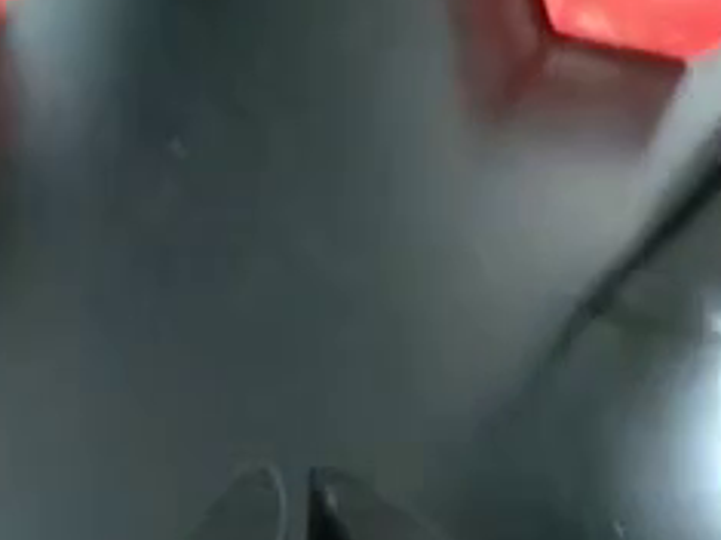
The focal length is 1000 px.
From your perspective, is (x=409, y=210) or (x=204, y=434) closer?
(x=204, y=434)

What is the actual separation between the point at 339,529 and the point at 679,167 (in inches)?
16.59

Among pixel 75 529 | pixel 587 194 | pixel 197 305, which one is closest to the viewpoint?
pixel 75 529

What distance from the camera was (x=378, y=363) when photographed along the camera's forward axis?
0.34 metres

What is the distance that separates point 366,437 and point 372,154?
0.418 feet

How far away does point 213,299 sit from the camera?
0.33 meters

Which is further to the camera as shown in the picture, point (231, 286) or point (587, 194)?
point (587, 194)

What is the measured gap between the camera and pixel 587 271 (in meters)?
0.41

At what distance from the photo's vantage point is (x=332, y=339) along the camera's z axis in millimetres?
342

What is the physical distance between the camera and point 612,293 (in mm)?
411

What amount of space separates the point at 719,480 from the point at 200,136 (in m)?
0.23

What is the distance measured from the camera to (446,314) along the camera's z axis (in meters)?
0.37

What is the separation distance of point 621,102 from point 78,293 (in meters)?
0.29

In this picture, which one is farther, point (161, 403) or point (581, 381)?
point (581, 381)

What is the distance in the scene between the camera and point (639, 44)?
52.3 centimetres

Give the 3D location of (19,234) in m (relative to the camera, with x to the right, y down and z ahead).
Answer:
(-0.111, -0.012, 0.316)

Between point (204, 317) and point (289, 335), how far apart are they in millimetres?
30

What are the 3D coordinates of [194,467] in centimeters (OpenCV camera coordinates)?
(-5.0, 5.9, 29.3)

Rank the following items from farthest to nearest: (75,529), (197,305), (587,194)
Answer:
(587,194) → (197,305) → (75,529)

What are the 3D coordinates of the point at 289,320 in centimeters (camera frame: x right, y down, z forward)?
(-2.5, 1.7, 34.0)

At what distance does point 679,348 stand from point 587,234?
0.190 feet

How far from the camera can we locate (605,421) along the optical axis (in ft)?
1.21

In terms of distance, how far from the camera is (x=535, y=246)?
0.41 m
